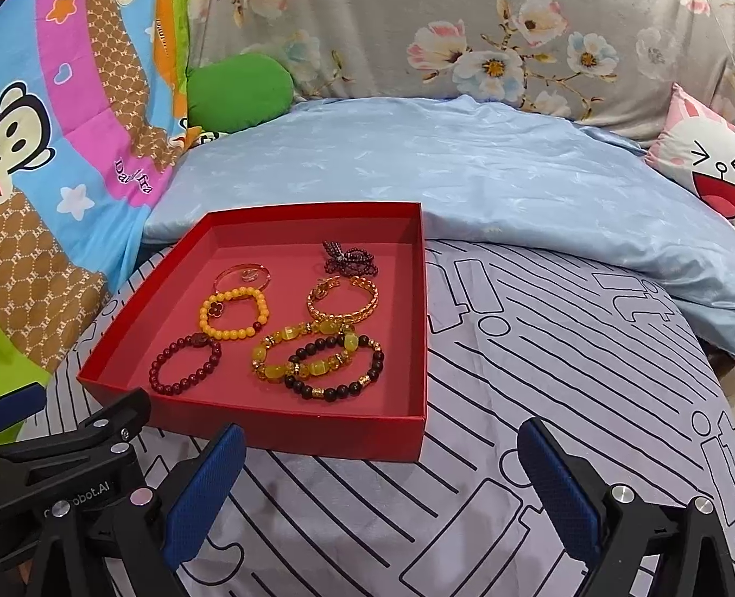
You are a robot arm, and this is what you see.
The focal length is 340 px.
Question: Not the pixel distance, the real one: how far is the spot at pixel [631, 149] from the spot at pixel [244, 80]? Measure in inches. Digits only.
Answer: 46

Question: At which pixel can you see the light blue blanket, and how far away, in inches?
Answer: [489, 184], 16 inches

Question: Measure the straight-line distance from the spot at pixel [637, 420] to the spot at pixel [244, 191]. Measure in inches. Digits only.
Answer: 19

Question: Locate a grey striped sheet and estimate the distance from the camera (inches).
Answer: [543, 347], 9 inches

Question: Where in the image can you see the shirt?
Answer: Not in view

